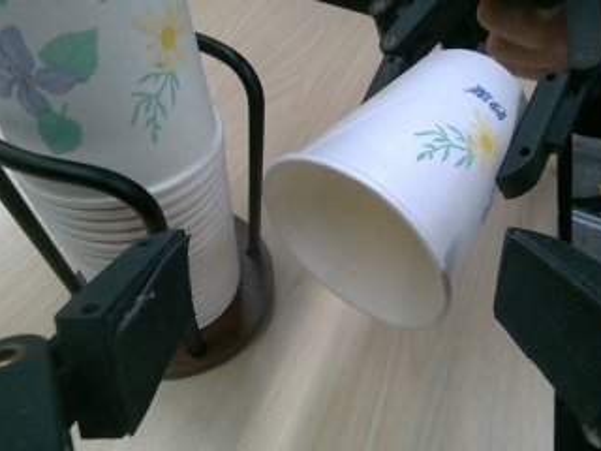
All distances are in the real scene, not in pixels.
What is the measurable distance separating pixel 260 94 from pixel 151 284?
104mm

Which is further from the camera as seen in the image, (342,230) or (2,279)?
(2,279)

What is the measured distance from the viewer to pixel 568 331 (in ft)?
0.229

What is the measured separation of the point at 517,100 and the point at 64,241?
16.8cm

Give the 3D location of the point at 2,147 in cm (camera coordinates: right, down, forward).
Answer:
(-8.0, -2.1, 10.9)

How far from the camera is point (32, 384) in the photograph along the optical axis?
5.4 cm

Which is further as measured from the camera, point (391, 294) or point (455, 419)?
point (455, 419)

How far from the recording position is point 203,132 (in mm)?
137

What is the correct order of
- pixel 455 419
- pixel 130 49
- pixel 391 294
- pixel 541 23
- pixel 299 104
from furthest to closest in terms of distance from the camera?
pixel 299 104
pixel 455 419
pixel 541 23
pixel 391 294
pixel 130 49

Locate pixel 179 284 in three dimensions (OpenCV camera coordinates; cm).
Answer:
(-2.7, 1.3, 9.0)

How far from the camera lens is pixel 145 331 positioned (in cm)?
7.4

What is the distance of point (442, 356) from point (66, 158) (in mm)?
200

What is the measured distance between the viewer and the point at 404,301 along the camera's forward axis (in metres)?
0.133

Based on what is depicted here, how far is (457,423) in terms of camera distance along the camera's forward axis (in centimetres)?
19.8

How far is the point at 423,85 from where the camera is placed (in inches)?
5.07

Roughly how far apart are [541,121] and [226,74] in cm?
31.5

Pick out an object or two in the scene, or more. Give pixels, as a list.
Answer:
- black wire holder (230,311)

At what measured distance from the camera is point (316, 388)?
0.670 feet
